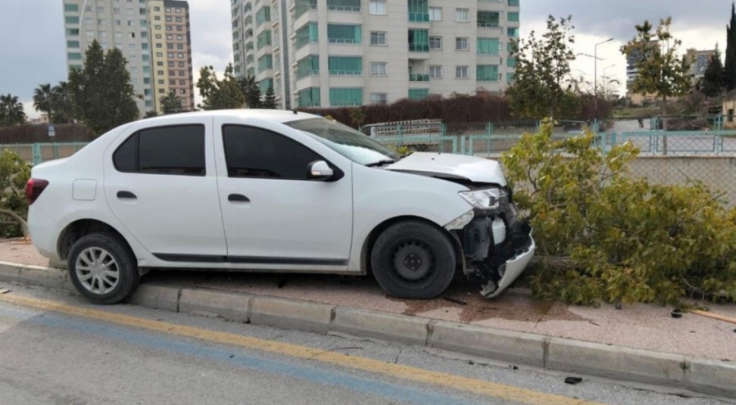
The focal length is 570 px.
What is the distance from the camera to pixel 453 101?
51719 mm

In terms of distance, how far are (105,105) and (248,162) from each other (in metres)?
67.1

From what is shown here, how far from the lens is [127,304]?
5.47 metres

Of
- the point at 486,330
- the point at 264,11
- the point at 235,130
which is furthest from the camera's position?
the point at 264,11

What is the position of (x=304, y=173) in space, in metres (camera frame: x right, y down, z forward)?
(-0.54, -0.24, 4.86)

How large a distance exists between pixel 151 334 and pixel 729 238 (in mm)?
4773

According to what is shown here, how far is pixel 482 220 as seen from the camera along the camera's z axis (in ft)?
15.0

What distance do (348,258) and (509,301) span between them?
1406mm

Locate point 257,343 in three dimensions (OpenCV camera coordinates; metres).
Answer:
(-0.86, 1.09, 4.44)

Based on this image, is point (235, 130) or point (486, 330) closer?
point (486, 330)

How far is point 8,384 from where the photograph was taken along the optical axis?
3.81 meters

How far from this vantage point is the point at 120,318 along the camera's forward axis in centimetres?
507

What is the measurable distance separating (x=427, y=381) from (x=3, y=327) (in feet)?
12.3

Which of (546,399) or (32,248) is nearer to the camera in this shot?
(546,399)

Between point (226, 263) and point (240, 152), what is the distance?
99 centimetres

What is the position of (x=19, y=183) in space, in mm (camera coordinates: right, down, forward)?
(-5467, -295, 8938)

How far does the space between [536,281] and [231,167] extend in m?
2.86

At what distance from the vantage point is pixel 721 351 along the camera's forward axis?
371 cm

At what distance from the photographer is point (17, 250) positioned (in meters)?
7.39

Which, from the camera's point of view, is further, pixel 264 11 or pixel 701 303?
pixel 264 11

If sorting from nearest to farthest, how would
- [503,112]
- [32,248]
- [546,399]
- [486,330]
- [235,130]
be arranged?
[546,399] → [486,330] → [235,130] → [32,248] → [503,112]

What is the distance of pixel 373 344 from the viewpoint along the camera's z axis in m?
4.36

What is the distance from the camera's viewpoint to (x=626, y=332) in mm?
4070
